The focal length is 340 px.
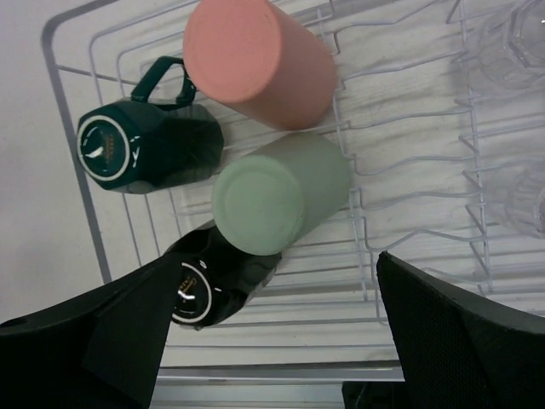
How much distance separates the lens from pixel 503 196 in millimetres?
296

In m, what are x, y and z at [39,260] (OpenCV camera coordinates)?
(-0.333, 0.070, 0.459)

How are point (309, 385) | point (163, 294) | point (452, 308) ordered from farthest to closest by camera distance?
point (309, 385), point (163, 294), point (452, 308)

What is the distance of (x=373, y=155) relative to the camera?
1.052 ft

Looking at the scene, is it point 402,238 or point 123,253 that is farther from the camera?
point 123,253

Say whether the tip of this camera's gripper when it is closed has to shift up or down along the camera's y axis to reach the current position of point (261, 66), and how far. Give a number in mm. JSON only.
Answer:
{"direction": "up", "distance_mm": 95}

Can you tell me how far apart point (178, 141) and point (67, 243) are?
11.19 inches

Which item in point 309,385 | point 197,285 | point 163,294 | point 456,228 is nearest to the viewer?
point 163,294

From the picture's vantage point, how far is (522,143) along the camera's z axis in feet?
0.934

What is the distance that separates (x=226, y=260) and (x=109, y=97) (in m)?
0.268

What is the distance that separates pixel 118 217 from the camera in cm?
41.1

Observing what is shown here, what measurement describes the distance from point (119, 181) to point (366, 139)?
21.9 cm

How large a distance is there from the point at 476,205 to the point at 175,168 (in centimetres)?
26.6

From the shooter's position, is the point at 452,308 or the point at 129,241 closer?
the point at 452,308

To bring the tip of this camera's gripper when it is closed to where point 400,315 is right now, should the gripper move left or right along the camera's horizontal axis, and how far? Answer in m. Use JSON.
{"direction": "right", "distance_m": 0.045}

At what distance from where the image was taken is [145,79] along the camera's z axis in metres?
0.258

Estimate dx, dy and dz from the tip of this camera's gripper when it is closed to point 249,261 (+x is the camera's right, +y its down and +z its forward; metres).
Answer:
(-0.022, 0.023, 0.121)

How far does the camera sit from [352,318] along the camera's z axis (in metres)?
0.354

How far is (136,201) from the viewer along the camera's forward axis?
1.313 ft

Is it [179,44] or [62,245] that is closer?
[179,44]

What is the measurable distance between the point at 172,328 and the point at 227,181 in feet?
0.974

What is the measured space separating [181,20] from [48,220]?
31.1cm

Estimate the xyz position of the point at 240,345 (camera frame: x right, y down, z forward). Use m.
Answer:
(-0.046, 0.161, 0.397)

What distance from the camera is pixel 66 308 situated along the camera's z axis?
8.5 cm

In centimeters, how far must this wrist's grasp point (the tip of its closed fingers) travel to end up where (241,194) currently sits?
5.7

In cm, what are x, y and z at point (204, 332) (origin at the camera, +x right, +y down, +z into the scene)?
(-9.1, 15.0, 40.8)

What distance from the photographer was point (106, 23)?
0.371m
